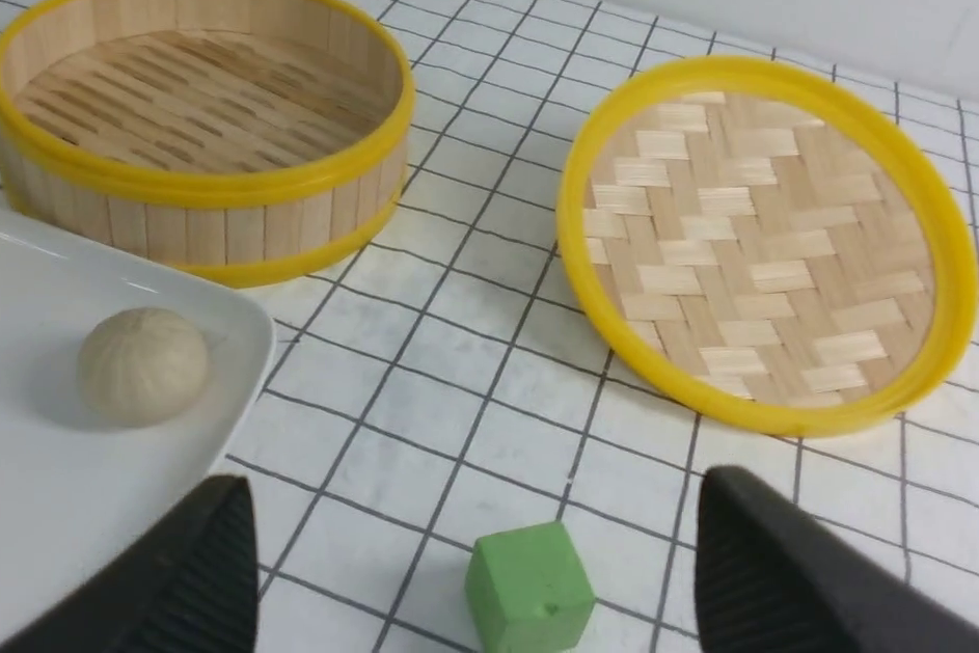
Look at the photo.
### gripper aperture needed for the beige bun @ column 142, row 365? Use inches.
2.1 inches

### Please determine how far apart the cube @ column 527, row 585 and the beige bun @ column 142, row 365 are. Use inches.
6.9 inches

